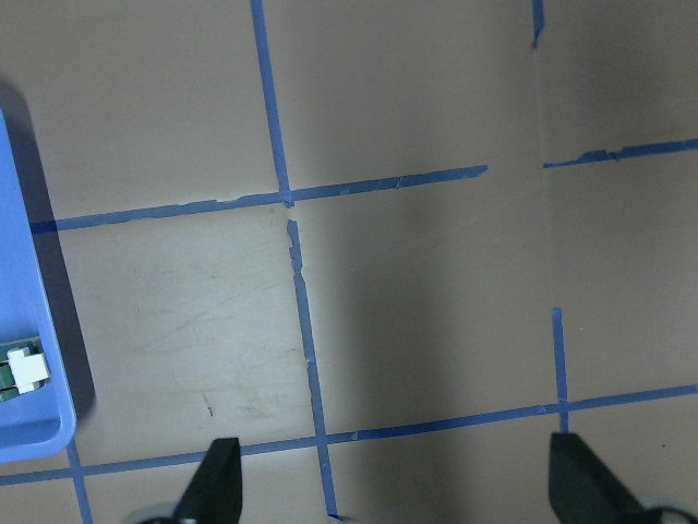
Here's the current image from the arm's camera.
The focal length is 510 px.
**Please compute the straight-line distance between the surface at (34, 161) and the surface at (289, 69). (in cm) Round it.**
Just about 24 centimeters.

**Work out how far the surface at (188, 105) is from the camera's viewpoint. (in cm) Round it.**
The depth is 44 centimeters.

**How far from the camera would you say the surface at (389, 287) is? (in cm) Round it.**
48 centimeters or so.

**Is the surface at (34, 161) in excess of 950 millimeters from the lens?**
No

